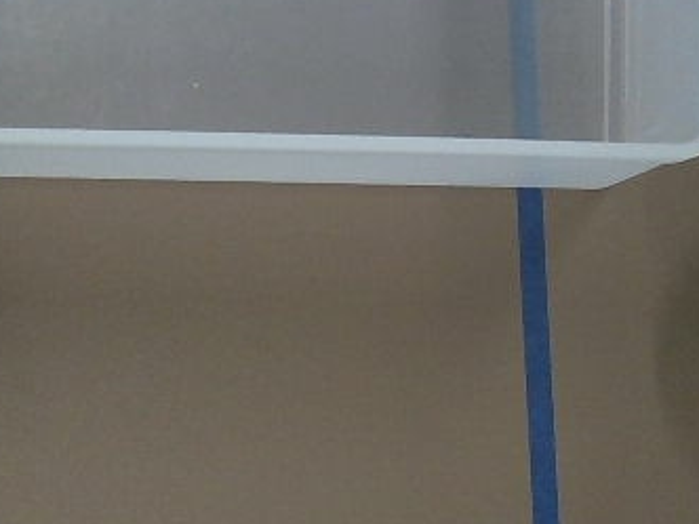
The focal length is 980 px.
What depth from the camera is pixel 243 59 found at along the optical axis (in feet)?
1.291

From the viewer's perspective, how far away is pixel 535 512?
36.8 cm

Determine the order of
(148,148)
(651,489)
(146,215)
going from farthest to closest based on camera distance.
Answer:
(146,215)
(651,489)
(148,148)

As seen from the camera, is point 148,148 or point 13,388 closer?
point 148,148

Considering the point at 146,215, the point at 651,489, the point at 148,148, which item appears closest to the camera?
the point at 148,148

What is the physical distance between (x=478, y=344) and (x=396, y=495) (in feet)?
0.218

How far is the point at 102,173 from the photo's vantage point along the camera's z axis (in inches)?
14.73

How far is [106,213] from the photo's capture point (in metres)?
0.392

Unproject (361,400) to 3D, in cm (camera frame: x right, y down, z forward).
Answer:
(0.5, 5.4, 37.7)

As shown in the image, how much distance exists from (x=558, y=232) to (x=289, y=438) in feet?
0.432

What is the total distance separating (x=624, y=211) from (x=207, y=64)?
0.568ft

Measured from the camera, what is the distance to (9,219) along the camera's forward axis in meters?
0.394

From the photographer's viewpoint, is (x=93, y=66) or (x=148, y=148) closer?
(x=148, y=148)

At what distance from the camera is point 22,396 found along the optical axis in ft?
1.270

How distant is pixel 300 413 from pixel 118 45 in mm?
160

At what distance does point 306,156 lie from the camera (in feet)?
1.013

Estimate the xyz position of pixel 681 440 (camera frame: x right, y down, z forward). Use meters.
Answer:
(0.128, 0.069, 0.367)

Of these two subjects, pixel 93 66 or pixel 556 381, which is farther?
pixel 93 66

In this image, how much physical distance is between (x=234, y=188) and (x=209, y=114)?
0.100 ft

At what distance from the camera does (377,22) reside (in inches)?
15.39

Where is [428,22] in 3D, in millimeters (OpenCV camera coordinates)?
(31, -94, 390)

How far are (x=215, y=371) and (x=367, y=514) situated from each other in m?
0.080

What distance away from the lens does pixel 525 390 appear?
1.224ft
